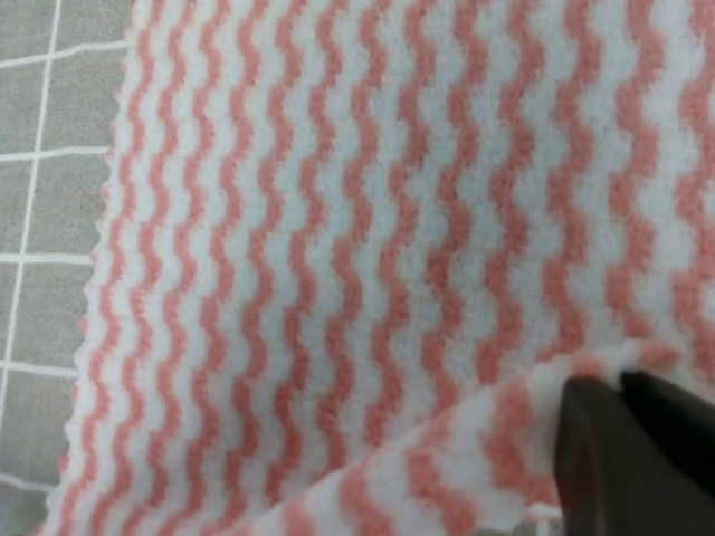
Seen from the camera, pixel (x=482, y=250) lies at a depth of 16.2 cm.
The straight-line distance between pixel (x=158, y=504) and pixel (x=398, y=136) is 13.1 cm.
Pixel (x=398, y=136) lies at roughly 19.1 cm from the camera.
